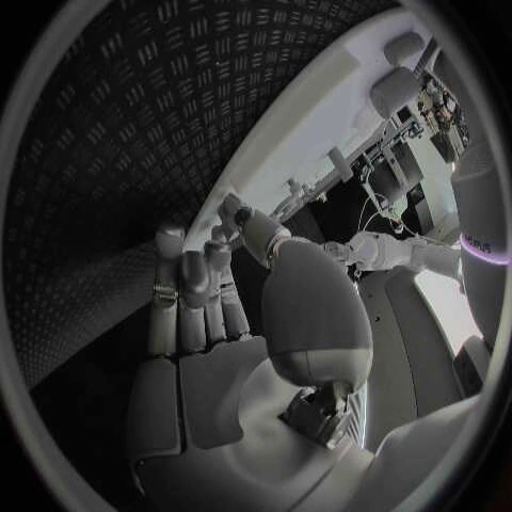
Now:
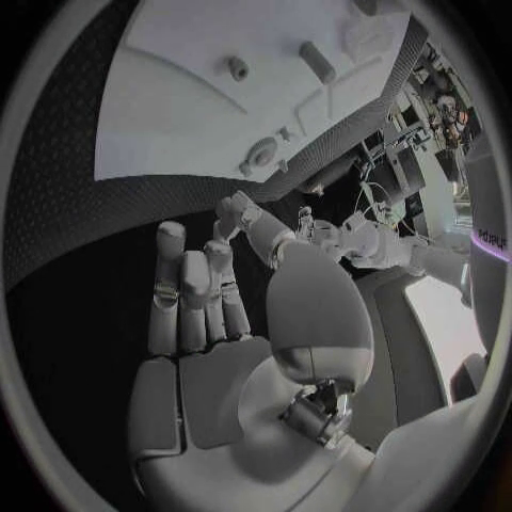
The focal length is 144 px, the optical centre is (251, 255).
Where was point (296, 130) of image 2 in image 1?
[311, 181]
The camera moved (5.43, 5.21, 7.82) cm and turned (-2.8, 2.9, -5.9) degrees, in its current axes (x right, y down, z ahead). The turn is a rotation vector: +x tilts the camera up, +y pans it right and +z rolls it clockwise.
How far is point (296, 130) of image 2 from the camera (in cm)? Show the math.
Same point in image 1: (311, 181)
Lens distortion: too large to triangulate
Depth ≈ 23.0 cm
